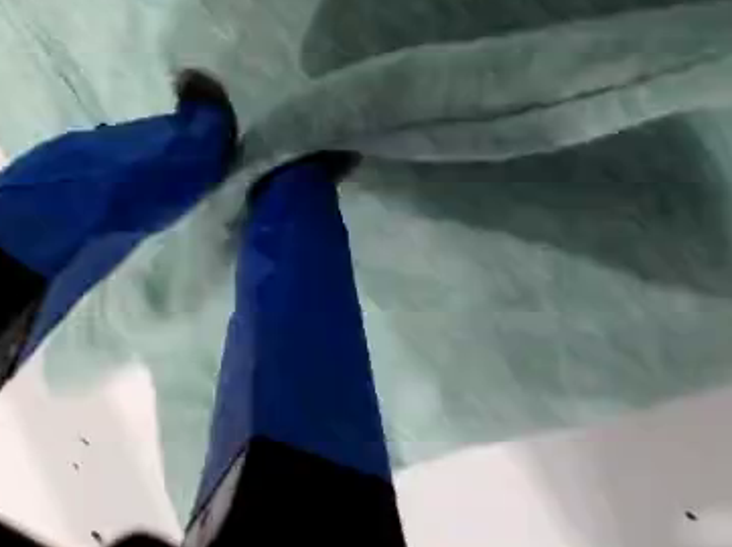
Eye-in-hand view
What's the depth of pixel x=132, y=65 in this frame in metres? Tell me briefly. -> Somewhere near 0.192 meters.
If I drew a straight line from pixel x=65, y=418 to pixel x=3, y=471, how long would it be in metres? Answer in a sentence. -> That's roughly 0.044 meters.
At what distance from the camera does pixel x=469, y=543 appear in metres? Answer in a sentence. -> The camera is 0.227 meters from pixel x=469, y=543.
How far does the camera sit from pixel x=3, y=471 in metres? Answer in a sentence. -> It's about 0.304 meters away.
